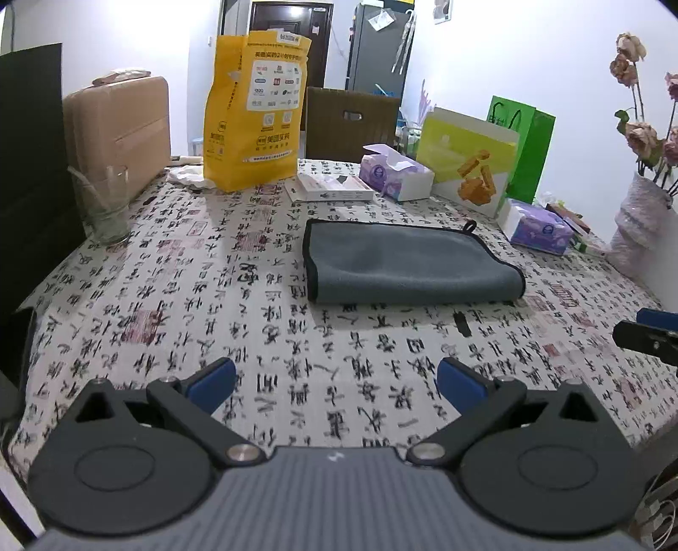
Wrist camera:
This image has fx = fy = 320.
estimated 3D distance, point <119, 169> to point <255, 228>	24.5 centimeters
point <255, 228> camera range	46.0 centimeters
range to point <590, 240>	59.0 centimeters
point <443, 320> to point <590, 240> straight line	57.7 centimeters
